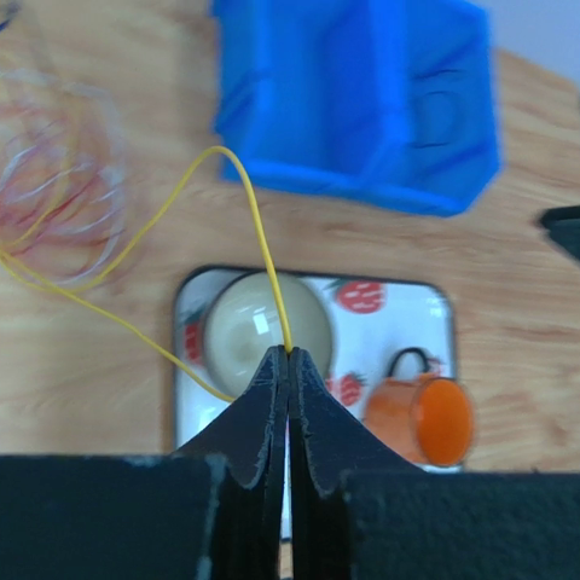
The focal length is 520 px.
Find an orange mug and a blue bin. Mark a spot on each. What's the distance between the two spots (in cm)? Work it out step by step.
Orange mug: pixel (417, 417), depth ≈ 55.3 cm
Blue bin: pixel (357, 114), depth ≈ 55.5 cm
Difference in the image plane ≈ 32.9 cm
Depth difference = 55.5 - 55.3 = 0.2 cm
Total distance = √(difference in the image plane² + depth difference²) = √(32.9² + 0.2²) = 32.9 cm
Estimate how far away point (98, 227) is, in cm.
46.9
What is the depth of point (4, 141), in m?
0.441
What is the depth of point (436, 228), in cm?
68.2
